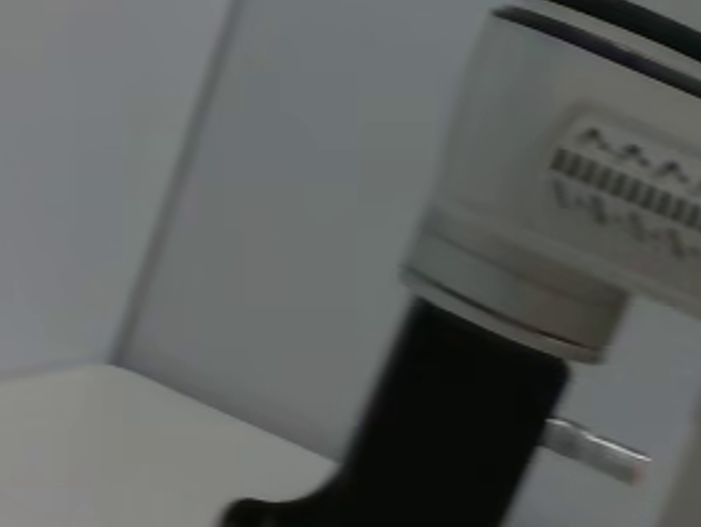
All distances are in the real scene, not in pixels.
Distance (the point at (99, 121), the point at (8, 261)): 103 mm.
deeper of the point at (8, 261) and the point at (356, 489): The point at (8, 261).
the point at (40, 165) depth estimate: 870 mm.
distance camera to the point at (91, 6): 852 mm.
depth order the point at (158, 400) vs the point at (74, 464) - farther: The point at (158, 400).
measured depth of the point at (99, 121): 911 mm.
